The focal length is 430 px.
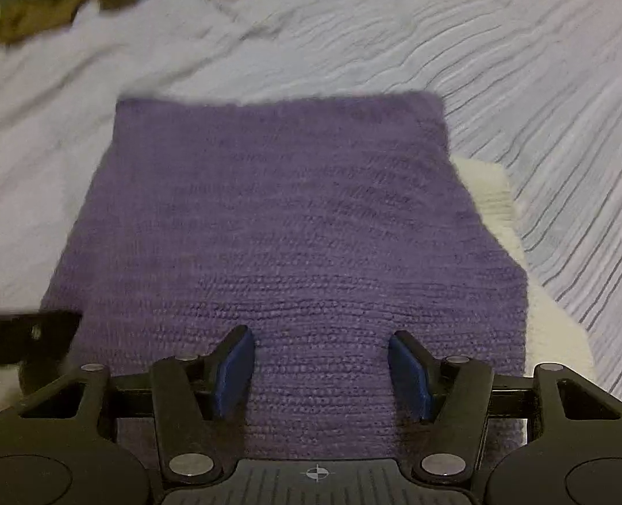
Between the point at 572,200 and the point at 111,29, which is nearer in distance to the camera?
the point at 572,200

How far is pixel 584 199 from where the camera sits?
0.276m

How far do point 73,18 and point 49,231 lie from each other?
359 mm

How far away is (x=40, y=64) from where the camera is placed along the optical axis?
1.477 ft

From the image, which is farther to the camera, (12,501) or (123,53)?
(123,53)

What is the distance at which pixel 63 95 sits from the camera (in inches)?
17.31

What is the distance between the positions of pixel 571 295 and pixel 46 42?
0.659 meters

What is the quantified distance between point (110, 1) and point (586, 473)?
0.654 m

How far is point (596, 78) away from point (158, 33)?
535 mm

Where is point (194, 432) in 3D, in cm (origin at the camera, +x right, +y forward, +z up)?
(-2.1, 7.0, -3.2)

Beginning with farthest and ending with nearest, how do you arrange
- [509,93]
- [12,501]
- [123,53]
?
1. [123,53]
2. [509,93]
3. [12,501]

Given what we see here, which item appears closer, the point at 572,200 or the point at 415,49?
the point at 572,200

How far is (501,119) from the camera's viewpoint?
1.125 feet

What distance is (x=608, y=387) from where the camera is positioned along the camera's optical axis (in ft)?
0.632

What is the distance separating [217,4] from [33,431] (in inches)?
23.81

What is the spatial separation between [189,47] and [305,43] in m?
0.145

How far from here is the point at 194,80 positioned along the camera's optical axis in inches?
17.16

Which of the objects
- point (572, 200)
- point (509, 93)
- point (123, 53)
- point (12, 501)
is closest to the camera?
point (12, 501)

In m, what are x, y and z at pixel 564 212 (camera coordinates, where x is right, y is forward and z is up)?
(0.183, 0.272, 0.028)

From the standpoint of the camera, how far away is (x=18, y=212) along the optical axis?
348mm

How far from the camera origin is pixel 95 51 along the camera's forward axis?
456mm

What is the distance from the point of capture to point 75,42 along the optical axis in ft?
1.515

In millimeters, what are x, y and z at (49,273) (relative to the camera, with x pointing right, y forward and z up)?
(-207, 296, -18)
